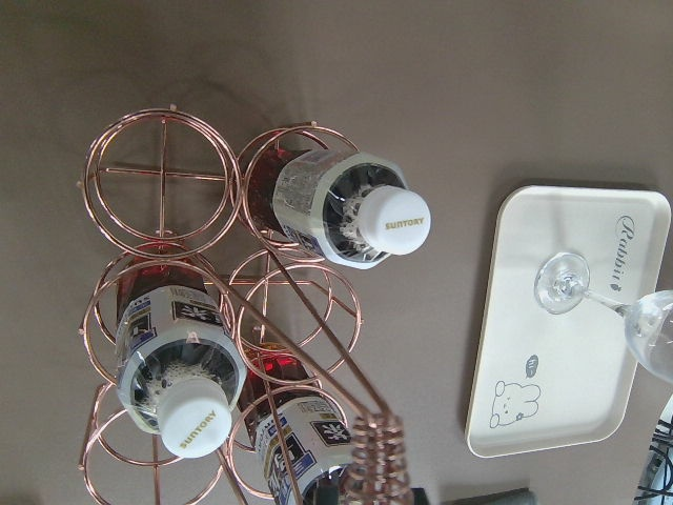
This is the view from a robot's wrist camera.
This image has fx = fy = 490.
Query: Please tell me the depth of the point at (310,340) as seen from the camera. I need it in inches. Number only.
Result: 18.2
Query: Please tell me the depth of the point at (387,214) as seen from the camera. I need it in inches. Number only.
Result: 9.5
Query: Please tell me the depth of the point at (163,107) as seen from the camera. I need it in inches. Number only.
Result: 14.9
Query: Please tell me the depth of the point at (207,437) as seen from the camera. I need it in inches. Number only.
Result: 8.9
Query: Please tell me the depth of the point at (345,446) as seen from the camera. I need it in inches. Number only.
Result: 12.3
